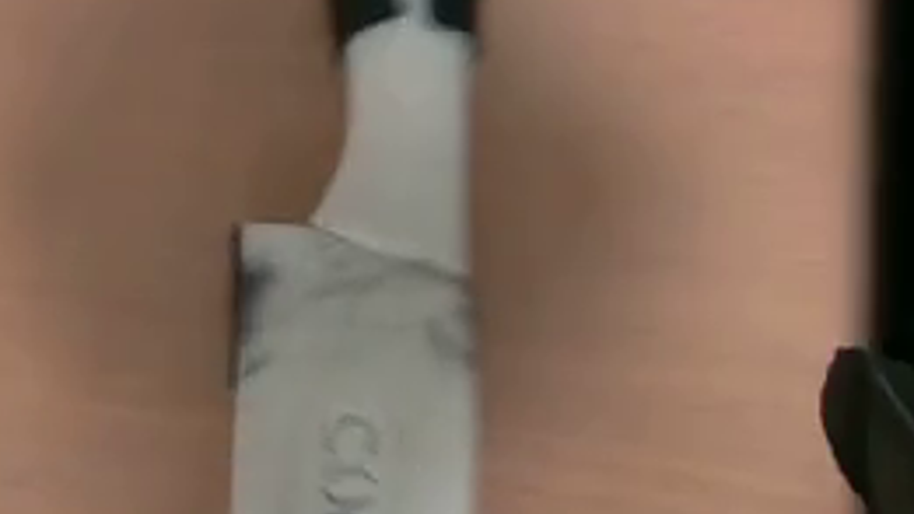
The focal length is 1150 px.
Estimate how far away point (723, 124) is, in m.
0.25
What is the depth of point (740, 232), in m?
0.24
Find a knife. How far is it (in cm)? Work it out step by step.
Location: (358, 344)
Edge pixels: (235, 392), (474, 397)
Size in the image = sqrt((474 - 235)**2 + (397 - 392)**2) = 239 px
Actual size ~ 4.4 cm
Depth = focal length * actual size / size in the image = 1150 * 4.4 / 239 = 21.2 cm
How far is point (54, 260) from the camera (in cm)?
23.9
